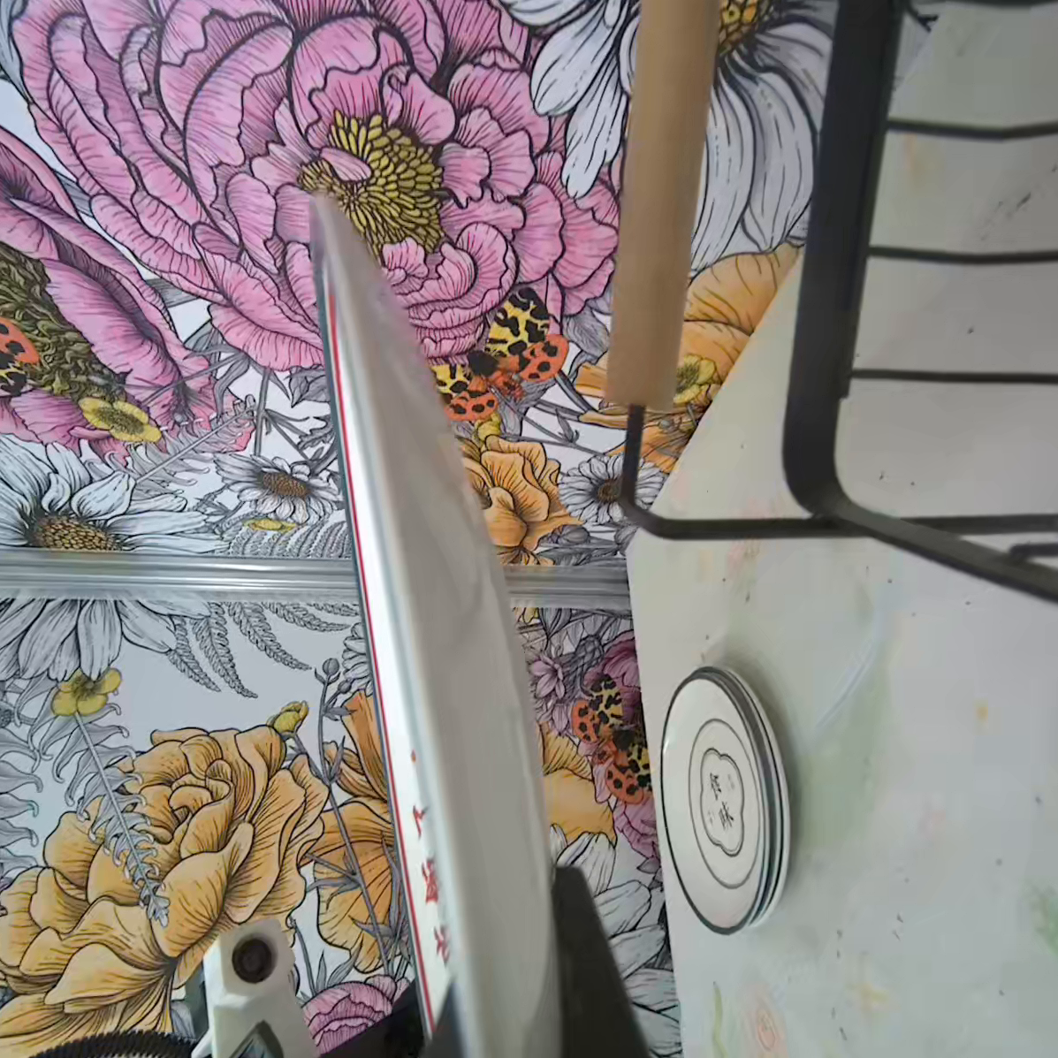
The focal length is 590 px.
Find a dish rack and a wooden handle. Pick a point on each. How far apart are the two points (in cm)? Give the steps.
Dish rack: at (813, 368), depth ≈ 15.1 cm
Wooden handle: at (657, 201), depth ≈ 14.3 cm
Offset in the image plane ≈ 5.4 cm
Depth offset = 15.1 − 14.3 = 0.8 cm
Distance = √(offset in the image plane² + depth offset²) = √(5.4² + 0.8²) = 5.5 cm
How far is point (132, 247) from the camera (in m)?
0.41
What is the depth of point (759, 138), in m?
0.36
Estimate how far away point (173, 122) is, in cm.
34.6
